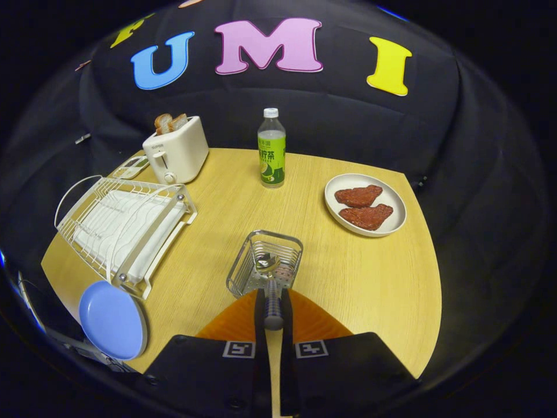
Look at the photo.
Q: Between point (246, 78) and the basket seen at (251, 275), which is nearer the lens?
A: Pretty sure it's the basket seen at (251, 275).
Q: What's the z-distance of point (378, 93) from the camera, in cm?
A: It's about 44.0 centimeters away.
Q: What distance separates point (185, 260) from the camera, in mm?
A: I'd say 310 millimeters.
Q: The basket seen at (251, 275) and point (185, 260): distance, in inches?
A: Close to 5.4 inches.
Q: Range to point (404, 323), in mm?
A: 207 millimeters from the camera.
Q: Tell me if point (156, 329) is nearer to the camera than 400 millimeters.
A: Yes
